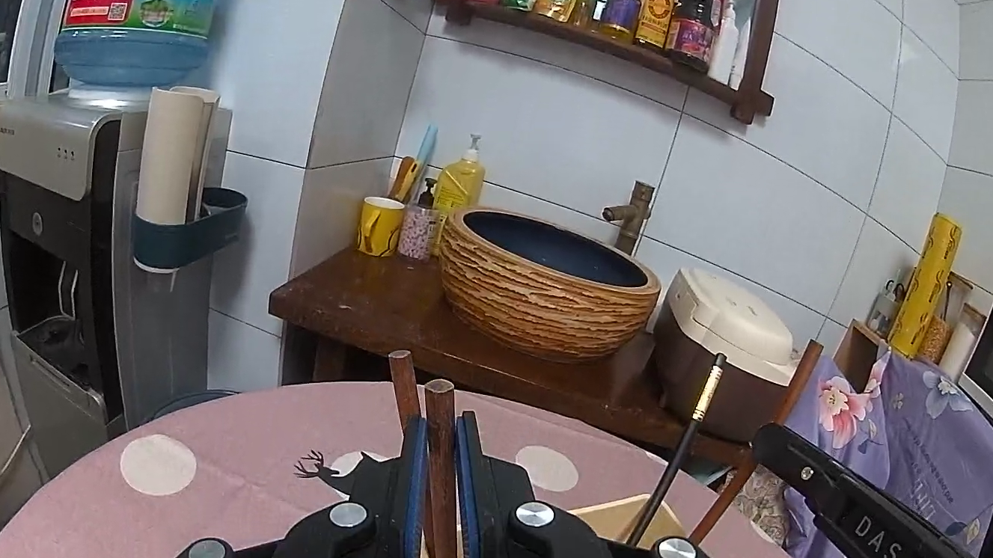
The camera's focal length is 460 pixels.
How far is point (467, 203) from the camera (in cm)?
94.7
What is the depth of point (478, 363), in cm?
62.3
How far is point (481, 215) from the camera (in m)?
0.833
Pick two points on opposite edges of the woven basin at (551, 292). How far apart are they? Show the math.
Physical size ≈ 32.9 cm
Opposite edges: (440, 248), (640, 328)
Apparent size = √((640 − 440)² + (328 − 248)²) = 215 px
